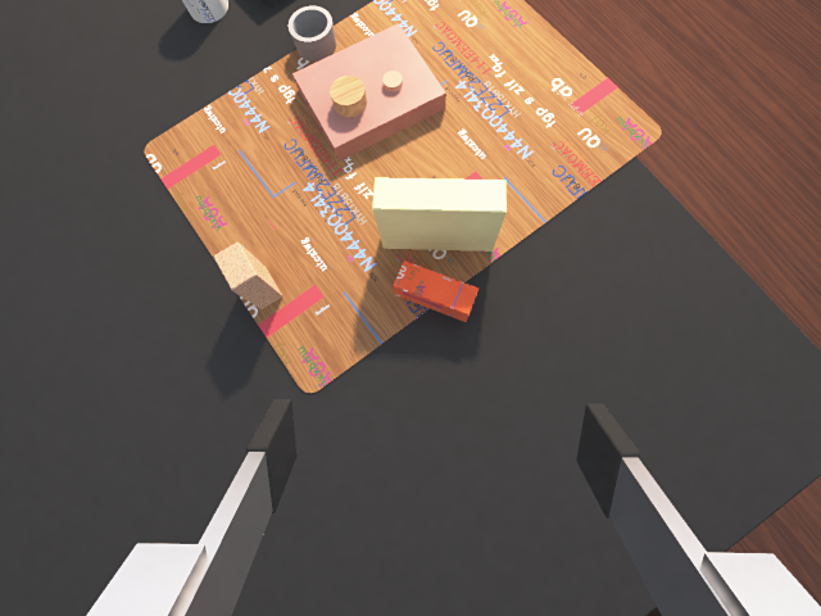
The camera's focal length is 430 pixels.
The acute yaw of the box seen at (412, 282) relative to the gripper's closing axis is 21°.
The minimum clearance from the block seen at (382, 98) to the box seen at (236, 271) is 4.8 inches.
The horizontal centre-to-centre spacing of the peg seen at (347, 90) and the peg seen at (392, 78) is 1.7 inches.
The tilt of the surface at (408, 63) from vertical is 90°.
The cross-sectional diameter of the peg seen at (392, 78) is 0.7 inches.
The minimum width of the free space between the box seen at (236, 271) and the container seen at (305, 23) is 8.7 inches.
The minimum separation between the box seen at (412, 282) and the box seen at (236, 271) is 3.9 inches.
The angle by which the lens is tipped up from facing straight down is 15°.
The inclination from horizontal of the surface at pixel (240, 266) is 1°.
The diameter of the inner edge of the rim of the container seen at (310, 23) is 1.3 inches.
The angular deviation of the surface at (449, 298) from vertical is 89°.
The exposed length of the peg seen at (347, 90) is 0.6 inches.
